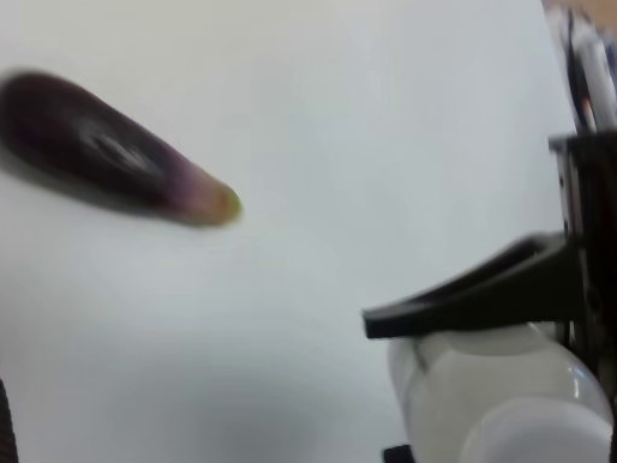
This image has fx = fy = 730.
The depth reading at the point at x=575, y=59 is 60 inches.
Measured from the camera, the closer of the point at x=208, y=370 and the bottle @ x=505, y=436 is the bottle @ x=505, y=436.
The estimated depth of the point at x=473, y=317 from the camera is 10 inches.
